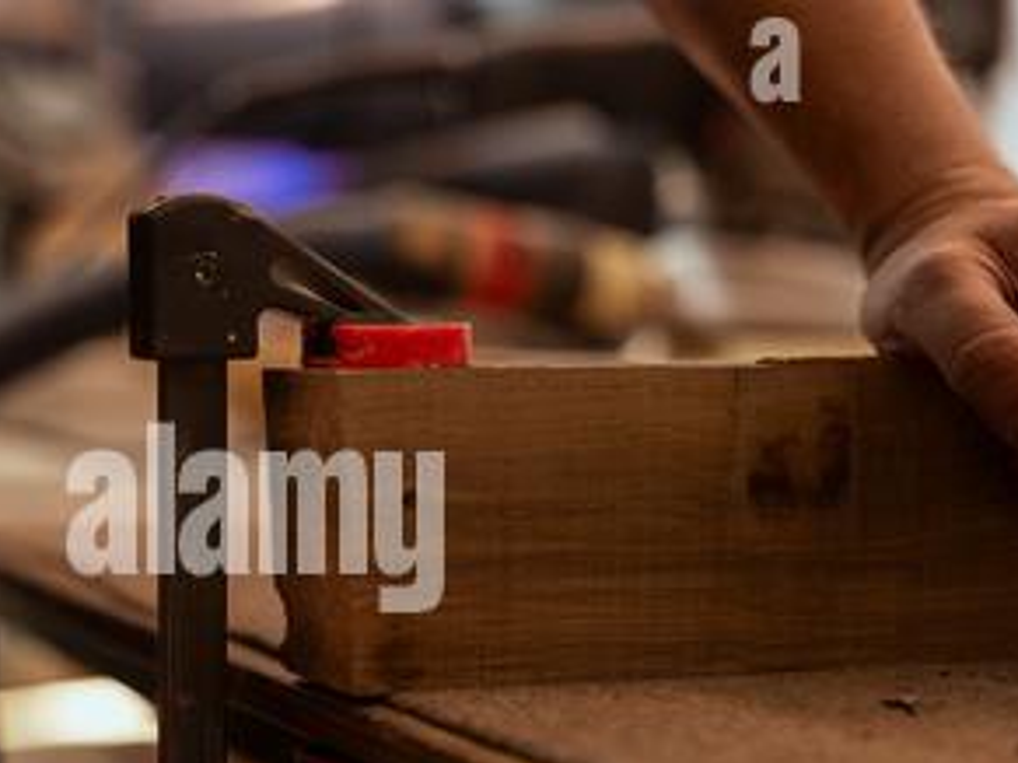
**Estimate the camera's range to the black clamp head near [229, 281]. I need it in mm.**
roughly 910 mm

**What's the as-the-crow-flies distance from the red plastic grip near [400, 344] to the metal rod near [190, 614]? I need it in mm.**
roughly 85 mm

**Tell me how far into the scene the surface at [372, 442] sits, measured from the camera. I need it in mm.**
roughly 883 mm

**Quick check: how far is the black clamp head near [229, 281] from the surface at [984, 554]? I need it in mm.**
roughly 207 mm

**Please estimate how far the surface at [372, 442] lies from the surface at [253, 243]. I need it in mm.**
roughly 63 mm

